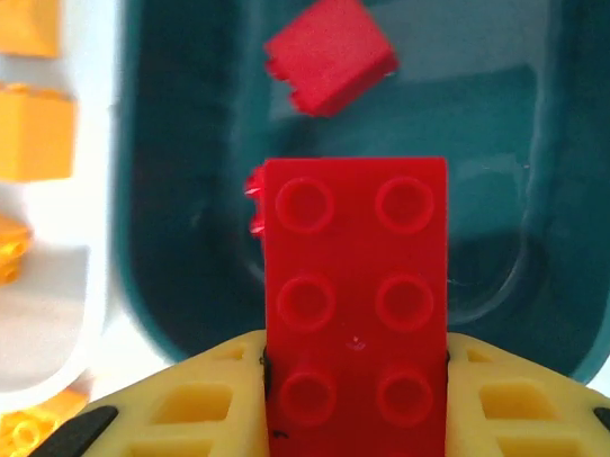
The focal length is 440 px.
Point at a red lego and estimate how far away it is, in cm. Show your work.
Position in the image: (333, 52)
Edge pixels: (290, 83), (374, 21)
Size in pixels = √((374 − 290)² + (83 − 21)²) = 104 px
Physical size ≈ 3.9 cm
Distance = focal length × physical size ÷ size in pixels = 440 × 3.9 ÷ 104 = 16.5 cm
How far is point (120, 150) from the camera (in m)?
0.145
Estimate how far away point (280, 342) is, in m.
0.074
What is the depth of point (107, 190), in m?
0.147
